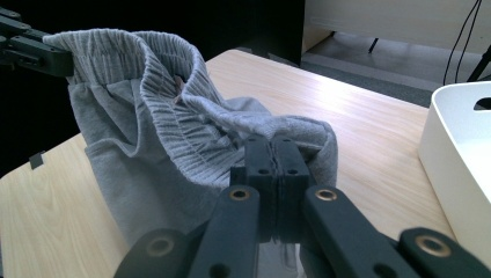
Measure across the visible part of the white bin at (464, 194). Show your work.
Physical span ≈ 16.3 cm
Opposite edges: (454, 85), (454, 233)
Span in pixels = 233 − 85 = 148 px
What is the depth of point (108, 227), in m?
0.350
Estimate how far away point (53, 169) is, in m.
0.464
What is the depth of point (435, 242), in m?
0.054
